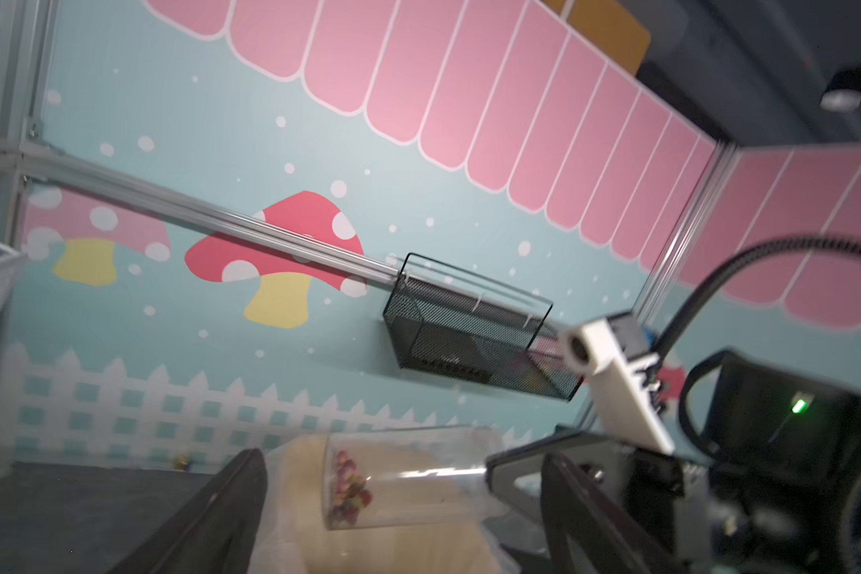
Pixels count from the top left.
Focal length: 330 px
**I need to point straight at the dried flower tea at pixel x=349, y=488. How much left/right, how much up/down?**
Adjust 3.1 cm to the left and 11.0 cm down.

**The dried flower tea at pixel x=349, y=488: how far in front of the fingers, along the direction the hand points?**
Around 6.6 cm to go.

